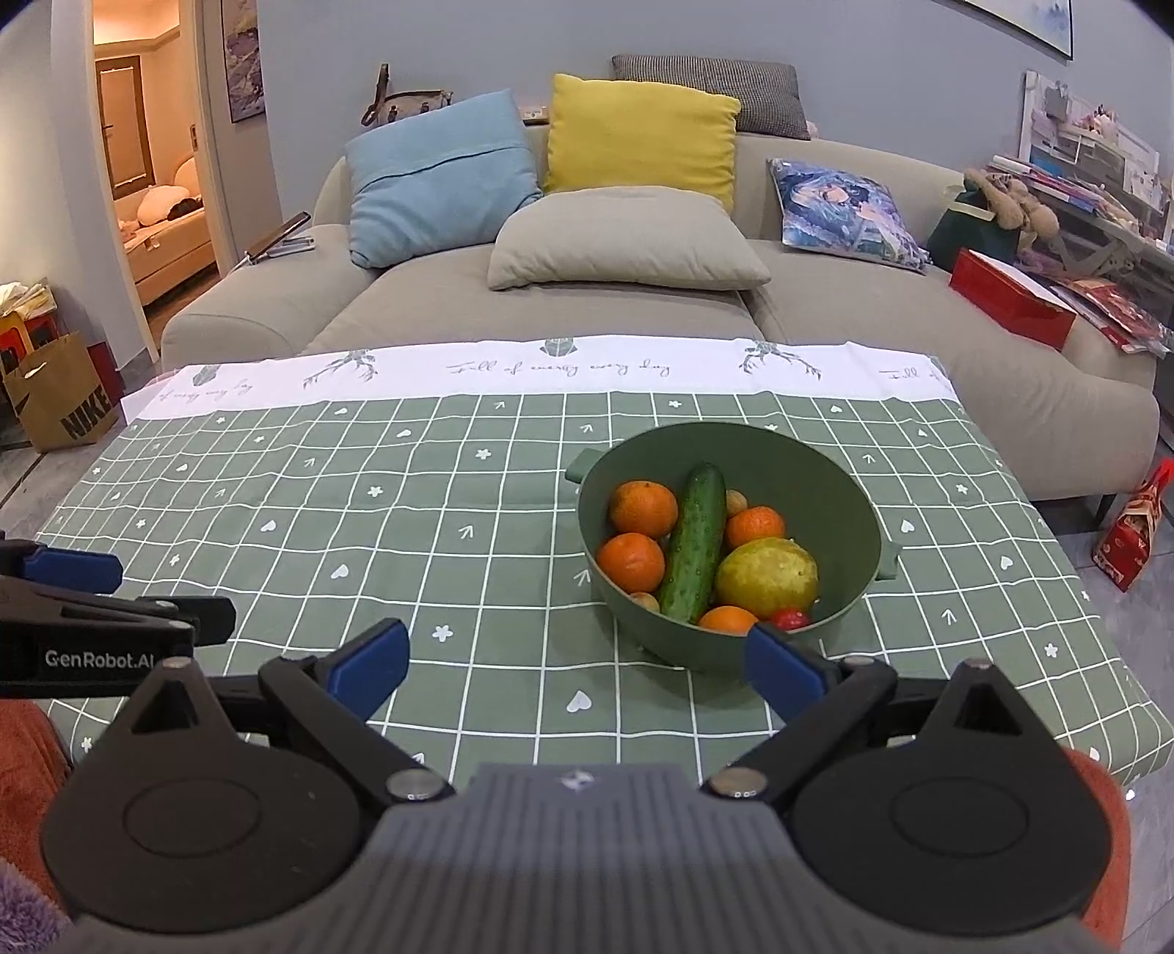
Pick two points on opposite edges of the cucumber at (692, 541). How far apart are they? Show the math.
True size ≈ 3.5 cm
Edge pixels: (671, 537), (721, 548)
Apparent size = √((721 - 671)² + (548 - 537)²) = 51 px
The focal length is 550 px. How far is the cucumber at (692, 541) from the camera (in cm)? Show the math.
Depth = focal length · true size / apparent size = 550 · 3.5 / 51 = 37.7 cm
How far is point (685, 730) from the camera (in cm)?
30.2
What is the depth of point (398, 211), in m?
1.036
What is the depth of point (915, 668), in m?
0.319
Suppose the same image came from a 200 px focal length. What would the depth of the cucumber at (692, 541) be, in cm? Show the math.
Depth = focal length · true size / apparent size = 200 · 3.5 / 51 = 13.7 cm
